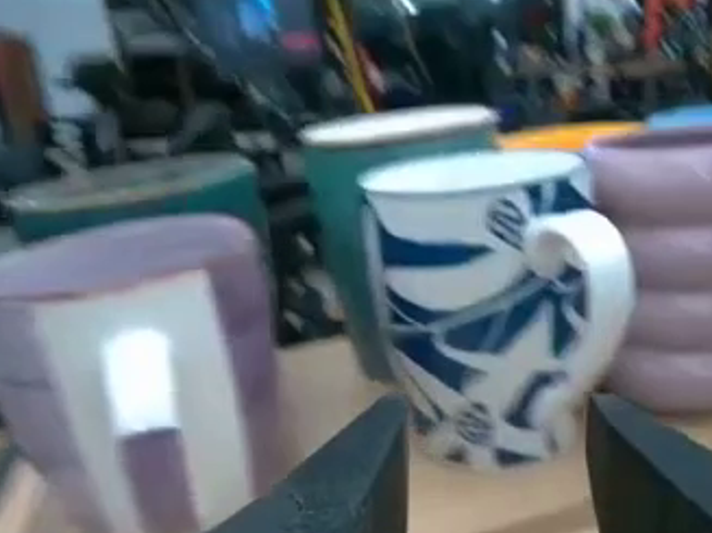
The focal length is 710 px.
Question: Tell me the distance from the camera to point column 373, row 273.
Answer: 26.5 cm

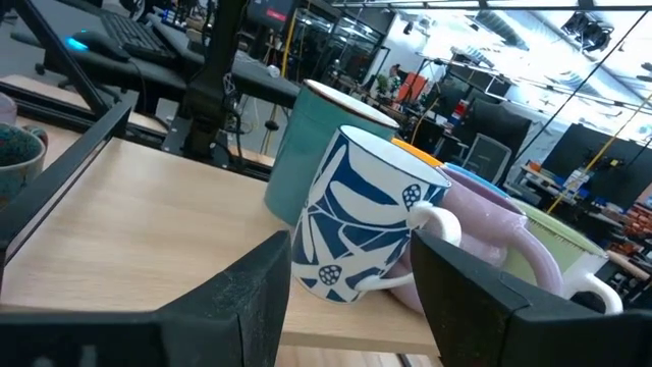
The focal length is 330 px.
Question: Tell me the distance from the camera to point column 442, row 50.
Answer: 449.3 cm

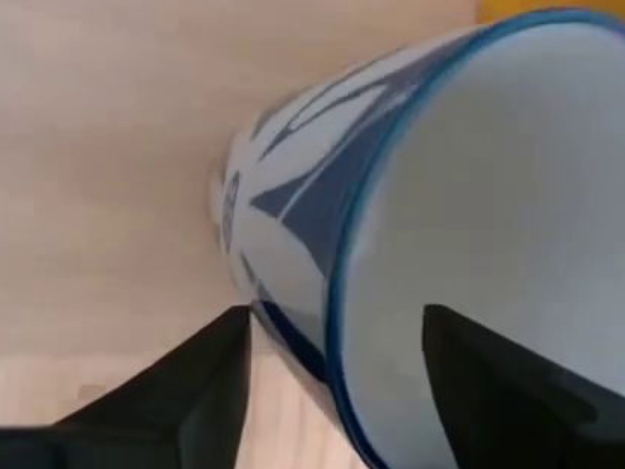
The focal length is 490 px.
Question: Tell me the distance from the camera to point column 79, row 386.
Answer: 16.4 cm

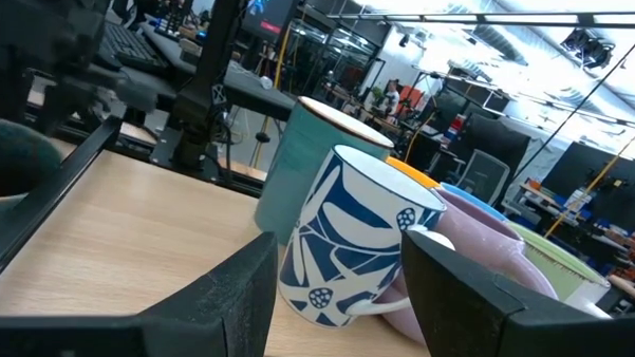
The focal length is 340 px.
Question: Tell me the distance from the camera to point column 373, row 62.
Answer: 477.5 cm

